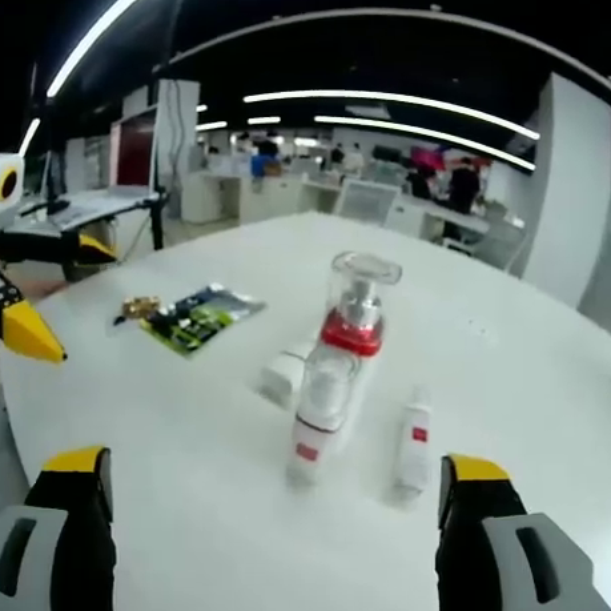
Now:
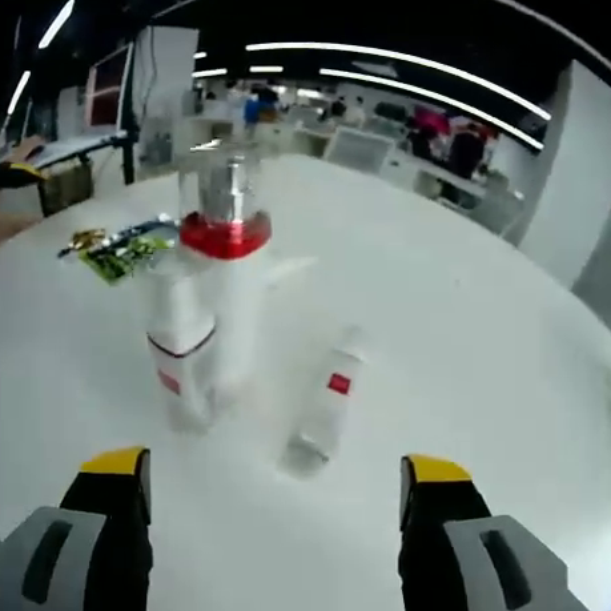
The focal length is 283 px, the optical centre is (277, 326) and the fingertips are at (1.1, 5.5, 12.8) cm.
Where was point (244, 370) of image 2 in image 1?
[350, 431]
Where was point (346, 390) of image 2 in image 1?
[425, 438]
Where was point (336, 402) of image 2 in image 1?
[420, 449]
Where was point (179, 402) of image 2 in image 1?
[307, 466]
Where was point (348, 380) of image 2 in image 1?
[424, 430]
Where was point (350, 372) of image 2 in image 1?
[425, 424]
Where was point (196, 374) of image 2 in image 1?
[333, 442]
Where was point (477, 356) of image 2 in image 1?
[510, 392]
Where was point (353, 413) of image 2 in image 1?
[432, 453]
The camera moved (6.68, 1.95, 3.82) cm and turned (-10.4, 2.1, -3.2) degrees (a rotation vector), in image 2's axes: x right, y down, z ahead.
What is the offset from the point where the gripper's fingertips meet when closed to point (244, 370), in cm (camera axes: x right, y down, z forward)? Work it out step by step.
In image 1: (350, 431)
Lens distortion: small
With the camera's turn undone = (350, 431) rotated by (10.4, -2.1, 3.2) degrees = (332, 378)
Shift in x = 332 - 244 = 88 px
Pixels from centre = 332 - 277 = 55 px
Depth = (focal length * move right - pixels from centre * move ahead) / shift = (283 * 6.68 - 55 * 3.82) / 88 = (1890.44 - 210.1) / 88 = 1680.34 / 88 = 19.1 cm
Right of the camera = (x - centre x) * depth / focal length = (244 - 277) * 19.1 / 283 = -2.2 cm
Down from the camera = (y - centre y) * depth / focal length = (370 - 326) * 19.1 / 283 = 3.0 cm
From the fingertips = (right, down, depth) - fingertips = (-2.2, 3.0, 19.1) - (1.1, 5.5, 12.8) = (-3.3, -2.5, 6.3) cm
Between the fingers? no
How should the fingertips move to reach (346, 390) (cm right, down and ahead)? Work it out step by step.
In image 1: (425, 438)
Lens distortion: too large to triangulate
Estimated depth ≈ 18.5 cm
Right of the camera ≈ 4.7 cm
Down from the camera ≈ 4.4 cm
From the fingertips = (right, down, depth) - fingertips = (4.7, 4.4, 18.5) - (1.1, 5.5, 12.8) = (3.6, -1.1, 5.7) cm
Between the fingers? no
